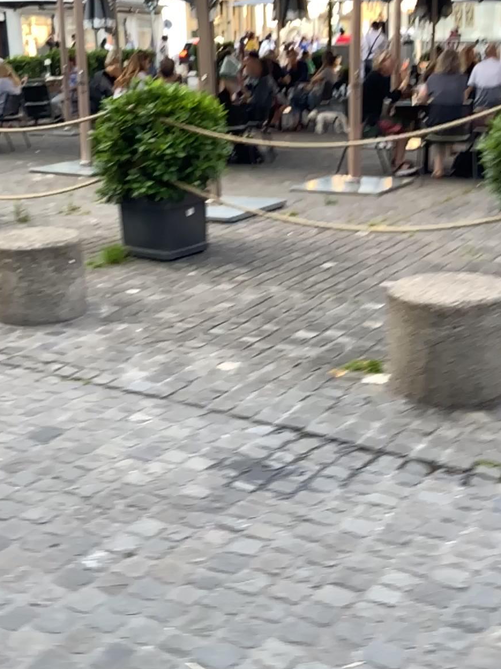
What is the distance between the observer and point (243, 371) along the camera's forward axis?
3941 mm

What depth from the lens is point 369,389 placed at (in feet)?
12.2

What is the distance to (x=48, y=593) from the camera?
7.69 feet

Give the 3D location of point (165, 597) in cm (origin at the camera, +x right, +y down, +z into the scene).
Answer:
(-21, 64, 232)

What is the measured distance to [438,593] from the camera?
233 centimetres

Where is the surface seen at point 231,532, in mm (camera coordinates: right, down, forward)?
(-55, 551, 2640)

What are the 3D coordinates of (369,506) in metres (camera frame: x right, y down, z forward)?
(0.35, 0.51, 2.79)

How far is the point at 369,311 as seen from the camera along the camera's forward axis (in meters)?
4.76

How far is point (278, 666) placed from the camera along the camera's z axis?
6.76 feet

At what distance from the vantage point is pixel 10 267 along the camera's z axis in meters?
4.63

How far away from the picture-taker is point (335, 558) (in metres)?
2.50

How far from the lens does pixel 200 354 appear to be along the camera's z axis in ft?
13.7

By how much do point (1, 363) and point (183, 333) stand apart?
877mm
